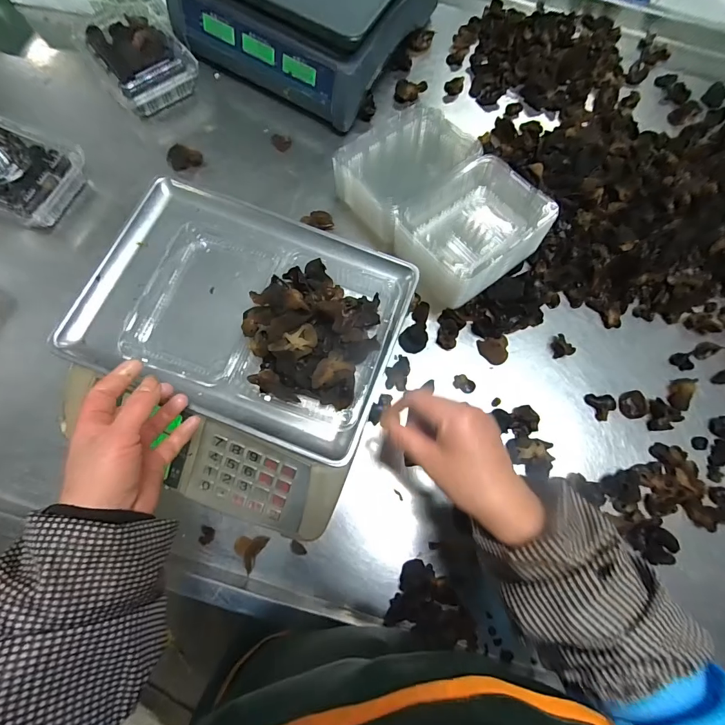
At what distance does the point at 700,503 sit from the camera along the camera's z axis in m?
0.474

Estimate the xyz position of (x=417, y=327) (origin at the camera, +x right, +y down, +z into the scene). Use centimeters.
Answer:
(7.6, -4.8, 52.8)

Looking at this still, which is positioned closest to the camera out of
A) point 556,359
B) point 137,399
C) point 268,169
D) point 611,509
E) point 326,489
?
point 137,399

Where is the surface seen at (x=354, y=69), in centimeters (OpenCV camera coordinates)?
(-1.1, -41.6, 54.2)

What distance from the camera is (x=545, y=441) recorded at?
49.5cm

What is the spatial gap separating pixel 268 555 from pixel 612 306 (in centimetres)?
57.2

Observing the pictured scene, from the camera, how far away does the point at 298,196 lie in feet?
1.927

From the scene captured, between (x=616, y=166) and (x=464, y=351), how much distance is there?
1.187 ft

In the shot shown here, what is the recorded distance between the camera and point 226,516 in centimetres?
46.5

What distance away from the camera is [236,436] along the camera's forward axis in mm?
421

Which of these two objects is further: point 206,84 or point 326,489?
point 206,84

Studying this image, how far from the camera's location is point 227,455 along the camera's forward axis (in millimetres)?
427

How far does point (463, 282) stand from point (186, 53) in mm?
563

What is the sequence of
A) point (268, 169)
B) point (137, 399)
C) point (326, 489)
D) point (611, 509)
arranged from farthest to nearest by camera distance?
1. point (268, 169)
2. point (611, 509)
3. point (326, 489)
4. point (137, 399)

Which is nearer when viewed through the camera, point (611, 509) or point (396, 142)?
point (611, 509)

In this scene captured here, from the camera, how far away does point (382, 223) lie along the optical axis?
522 mm

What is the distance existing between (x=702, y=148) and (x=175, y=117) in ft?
2.749

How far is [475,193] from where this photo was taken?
1.737 feet

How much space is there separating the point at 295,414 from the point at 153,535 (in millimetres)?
164

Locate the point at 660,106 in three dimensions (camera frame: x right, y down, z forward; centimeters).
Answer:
(50.2, -43.1, 64.1)

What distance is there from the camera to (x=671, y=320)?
545 millimetres

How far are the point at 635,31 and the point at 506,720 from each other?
987 mm

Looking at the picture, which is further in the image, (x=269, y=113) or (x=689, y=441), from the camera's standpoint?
(x=269, y=113)
